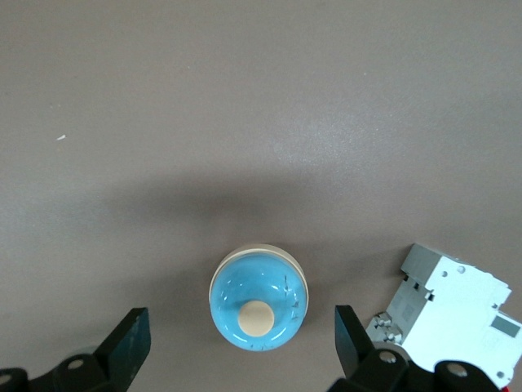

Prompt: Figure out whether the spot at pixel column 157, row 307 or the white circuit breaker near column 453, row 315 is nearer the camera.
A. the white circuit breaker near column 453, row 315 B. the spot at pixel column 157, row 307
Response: A

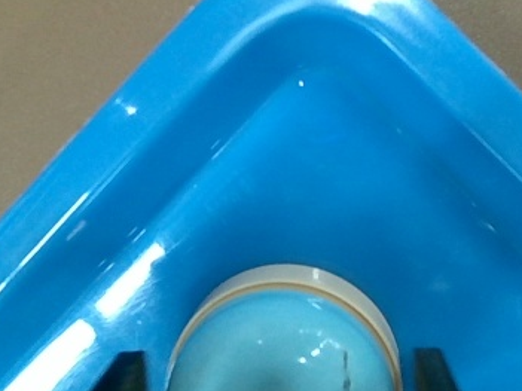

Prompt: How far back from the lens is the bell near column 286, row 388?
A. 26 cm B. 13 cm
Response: B

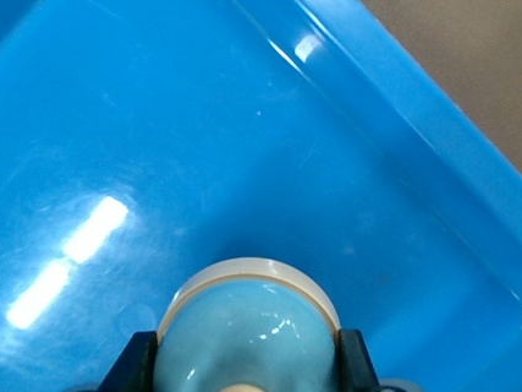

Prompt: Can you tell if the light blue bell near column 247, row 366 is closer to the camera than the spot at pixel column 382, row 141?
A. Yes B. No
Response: A

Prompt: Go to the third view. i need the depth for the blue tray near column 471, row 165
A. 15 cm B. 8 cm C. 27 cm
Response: A

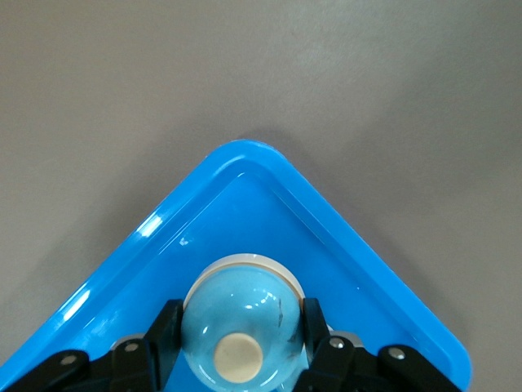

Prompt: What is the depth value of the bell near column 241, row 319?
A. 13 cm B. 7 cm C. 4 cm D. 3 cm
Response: A

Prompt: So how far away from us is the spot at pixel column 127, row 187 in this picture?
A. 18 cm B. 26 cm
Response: B

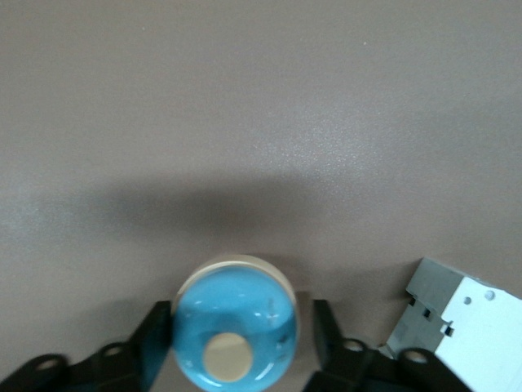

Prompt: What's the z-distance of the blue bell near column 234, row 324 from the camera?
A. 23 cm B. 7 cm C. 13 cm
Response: C

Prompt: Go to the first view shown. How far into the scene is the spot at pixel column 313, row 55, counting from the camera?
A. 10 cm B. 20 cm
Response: B

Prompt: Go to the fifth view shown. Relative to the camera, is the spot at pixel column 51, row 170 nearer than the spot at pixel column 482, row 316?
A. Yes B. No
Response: B

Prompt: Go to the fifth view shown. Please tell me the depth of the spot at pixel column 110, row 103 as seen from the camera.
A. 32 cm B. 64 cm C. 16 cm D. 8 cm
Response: C

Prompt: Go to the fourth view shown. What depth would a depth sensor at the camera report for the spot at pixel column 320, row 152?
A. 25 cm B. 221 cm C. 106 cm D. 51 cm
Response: A

